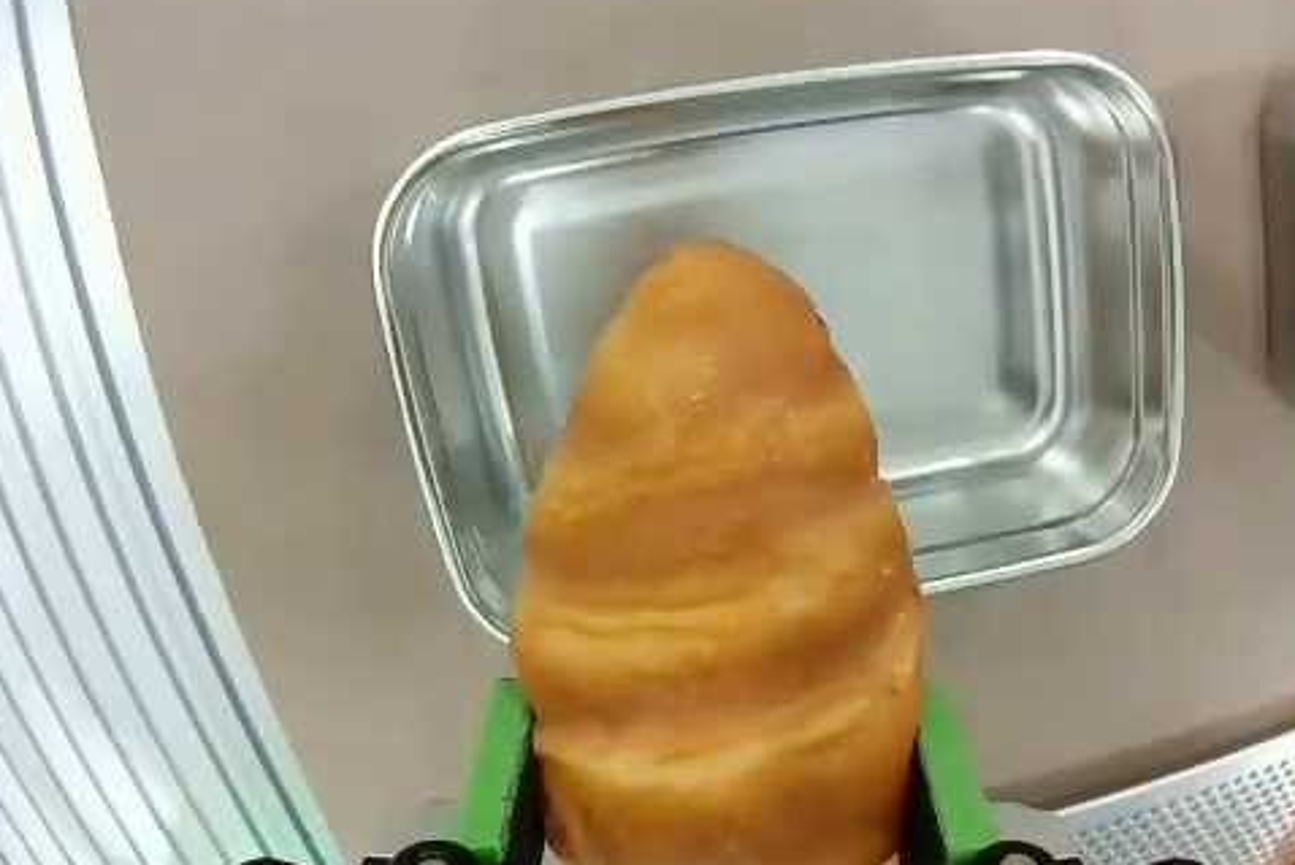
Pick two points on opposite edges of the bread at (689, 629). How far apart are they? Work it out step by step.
Actual size ≈ 5.2 cm
Edge pixels: (513, 629), (922, 629)
Size in pixels = 922 - 513 = 409 px
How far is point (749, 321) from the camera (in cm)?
11.2
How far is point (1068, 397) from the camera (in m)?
0.271
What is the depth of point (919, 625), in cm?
12.5
